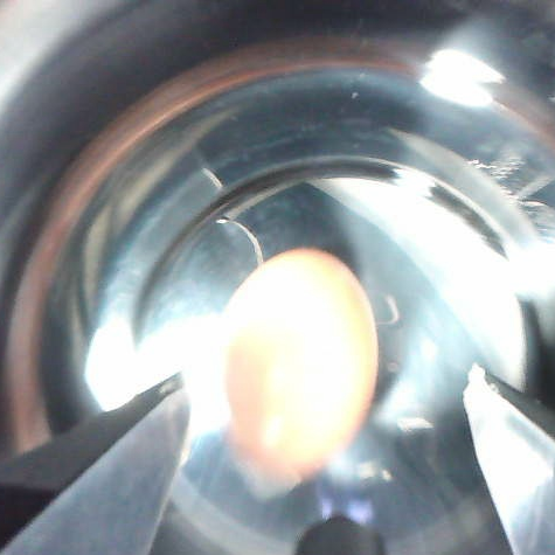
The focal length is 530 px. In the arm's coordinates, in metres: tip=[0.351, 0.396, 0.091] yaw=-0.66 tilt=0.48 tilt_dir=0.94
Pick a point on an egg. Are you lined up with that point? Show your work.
Egg: pixel (300, 363)
Where the gripper would land: (331, 380)
Error right in the picture ≈ -0.006 m
Error up in the picture ≈ 0.005 m
Picture right, in the arm's axes = (cos(yaw), sin(yaw)) = (cos(-0.66), sin(-0.66)) = (0.790, -0.613)
Picture up, in the arm's axes = (-sin(yaw), cos(yaw)) = (0.613, 0.790)
Move = error right × picture right + error up × picture up = -0.006 × (0.790, -0.613) + 0.005 × (0.613, 0.790) = (-0.002, 0.008) m
Target = tip + move = (0.351, 0.396) + (-0.002, 0.008) = (0.349, 0.404) m
Distance to move = √((-0.002)² + 0.008²) = 0.008 m
Lined up (within 0.02 m)? 0.008 < 0.02, so yes
